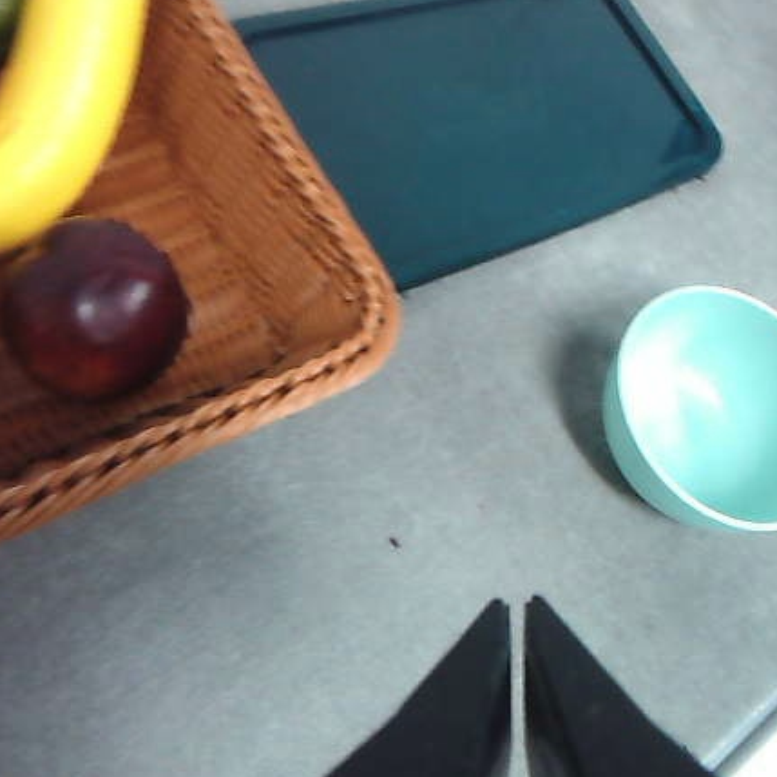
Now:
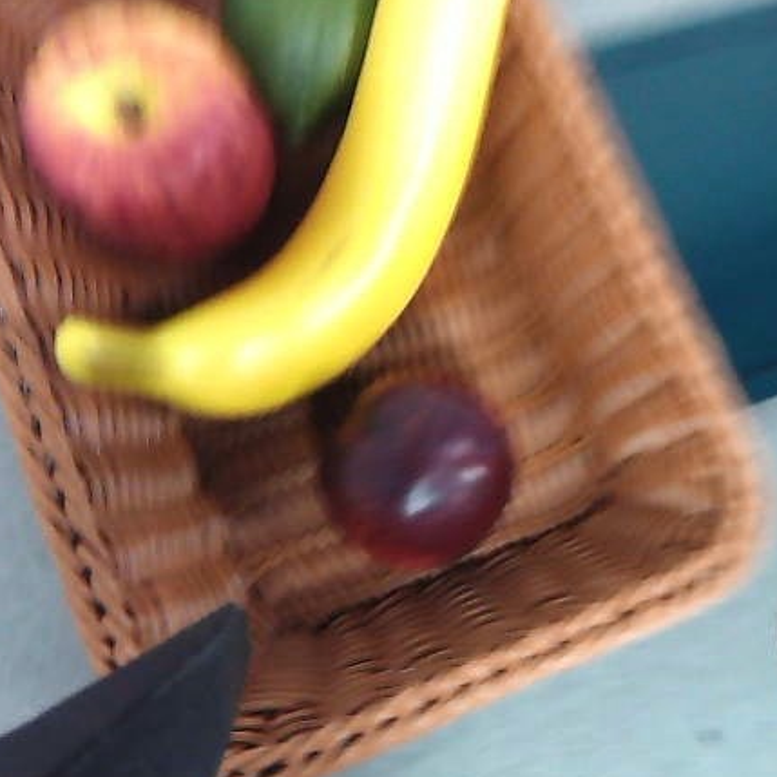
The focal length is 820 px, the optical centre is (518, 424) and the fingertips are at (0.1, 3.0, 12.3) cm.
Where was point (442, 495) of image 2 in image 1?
[112, 299]
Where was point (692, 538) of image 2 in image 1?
[345, 335]
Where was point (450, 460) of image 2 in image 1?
[118, 271]
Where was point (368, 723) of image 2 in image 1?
[54, 481]
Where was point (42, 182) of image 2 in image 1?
out of view
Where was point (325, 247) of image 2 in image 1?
out of view
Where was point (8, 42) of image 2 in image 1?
out of view
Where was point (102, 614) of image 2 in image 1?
out of view
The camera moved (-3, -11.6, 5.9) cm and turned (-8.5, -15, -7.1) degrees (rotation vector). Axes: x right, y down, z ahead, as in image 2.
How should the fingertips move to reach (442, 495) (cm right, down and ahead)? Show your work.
In image 1: (112, 299)
Lens distortion: small
Corrected for the turn = (112, 299) rotated by (8.5, 15, 7.1) degrees = (368, 152)
Disparity in y = 152 - 495 = -343 px
Pixels from centre = 152 - 424 = -272 px
Depth = (focal length × move down - pixels from centre × move ahead) / disparity = (820 × (-11.6) - (-272) × 5.9) / (-343) = (-9512 - (-1604.8)) / (-343) = -7907.2 / (-343) = 23.1 cm
Right of the camera = (x - centre x) × depth / focal length = (442 - 518) × 23.1 / 820 = -2.1 cm
Down from the camera = (y - centre y) × depth / focal length = (495 - 424) × 23.1 / 820 = 2.0 cm
From the fingertips = (right, down, depth) - fingertips = (-2.1, 2.0, 23.1) - (0.1, 3.0, 12.3) = (-2.2, -1.0, 10.8) cm
Between the fingers? no
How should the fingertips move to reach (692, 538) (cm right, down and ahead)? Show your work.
In image 1: (345, 335)
Lens distortion: small
Corrected for the turn = (345, 335) rotated by (8.5, 15, 7.1) degrees = (580, 204)
Disparity in y = 204 - 538 = -334 px
Pixels from centre = 204 - 424 = -220 px
Depth = (focal length × move down - pixels from centre × move ahead) / disparity = (820 × (-11.6) - (-220) × 5.9) / (-334) = (-9512 - (-1298)) / (-334) = -8214 / (-334) = 24.6 cm
Right of the camera = (x - centre x) × depth / focal length = (692 - 518) × 24.6 / 820 = 5.2 cm
Down from the camera = (y - centre y) × depth / focal length = (538 - 424) × 24.6 / 820 = 3.4 cm
From the fingertips = (right, down, depth) - fingertips = (5.2, 3.4, 24.6) - (0.1, 3.0, 12.3) = (5.1, 0.4, 12.3) cm
Between the fingers? no
